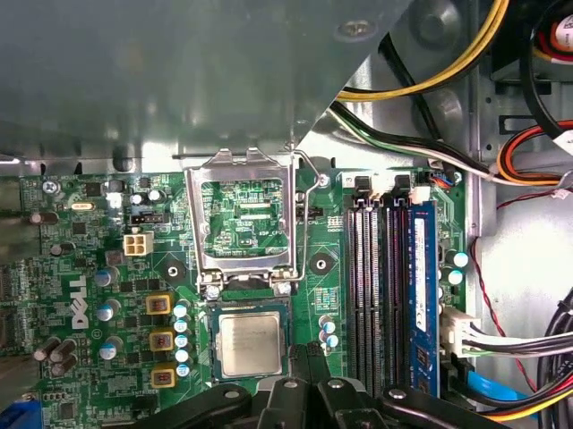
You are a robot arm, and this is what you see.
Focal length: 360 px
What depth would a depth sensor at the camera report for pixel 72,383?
~175 millimeters
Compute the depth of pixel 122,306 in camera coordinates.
~176 millimeters
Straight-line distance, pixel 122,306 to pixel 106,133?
~94 millimeters
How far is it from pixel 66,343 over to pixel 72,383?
~22 millimeters
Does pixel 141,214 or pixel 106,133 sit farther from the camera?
Pixel 141,214
